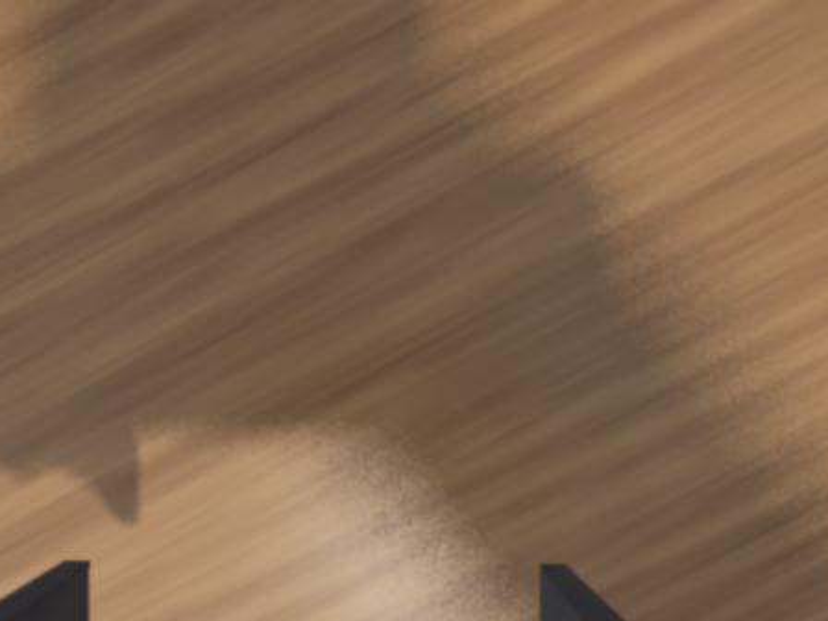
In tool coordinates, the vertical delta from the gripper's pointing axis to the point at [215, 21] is 139 millimetres up.
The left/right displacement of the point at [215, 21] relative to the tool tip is 31 millimetres to the left.
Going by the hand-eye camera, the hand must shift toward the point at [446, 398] up.
